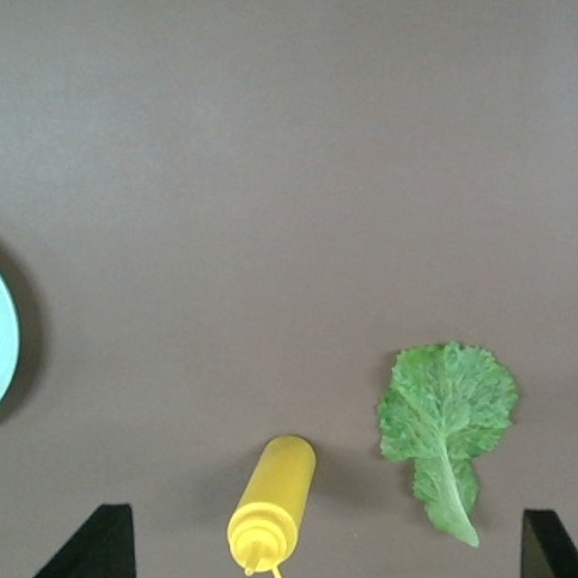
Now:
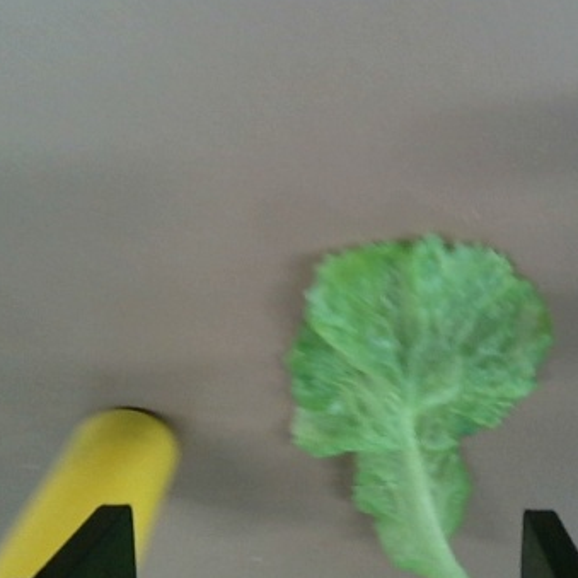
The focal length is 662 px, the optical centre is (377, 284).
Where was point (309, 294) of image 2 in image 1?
[393, 368]
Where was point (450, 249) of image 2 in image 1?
[463, 348]
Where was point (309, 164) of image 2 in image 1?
[392, 307]
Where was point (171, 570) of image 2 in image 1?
[304, 540]
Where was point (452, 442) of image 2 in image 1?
[466, 455]
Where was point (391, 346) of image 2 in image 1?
[433, 399]
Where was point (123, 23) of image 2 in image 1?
[311, 243]
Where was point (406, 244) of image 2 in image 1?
[440, 346]
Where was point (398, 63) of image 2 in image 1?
[435, 260]
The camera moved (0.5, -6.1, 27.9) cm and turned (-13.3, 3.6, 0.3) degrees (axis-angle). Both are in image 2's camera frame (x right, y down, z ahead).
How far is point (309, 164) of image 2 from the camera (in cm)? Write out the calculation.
Same point in image 1: (392, 307)
Lens distortion: small
With the camera's turn undone = (392, 307) rotated by (13.3, -3.6, -0.3) degrees = (350, 152)
Parallax in x = 350 − 309 = 41 px
Pixels from centre = 350 − 377 = -27 px
Depth = (focal length × move right − pixels from centre × move ahead) ÷ parallax = (662 × 0.5 − (-27) × 27.9) ÷ 41 = (331 − (-753.3)) ÷ 41 = 1084.3 ÷ 41 = 26.4 cm
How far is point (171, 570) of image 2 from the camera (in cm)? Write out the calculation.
Same point in image 1: (304, 540)
Lens distortion: small
With the camera's turn undone = (304, 540) rotated by (13.3, -3.6, -0.3) degrees = (268, 377)
Parallax in y = 377 − 570 = -193 px
Pixels from centre = 377 − 284 = 93 px
Depth = (focal length × move down − pixels from centre × move ahead) ÷ parallax = (662 × (-6.1) − 93 × 27.9) ÷ (-193) = (-4038.2 − 2594.7) ÷ (-193) = -6632.9 ÷ (-193) = 34.4 cm
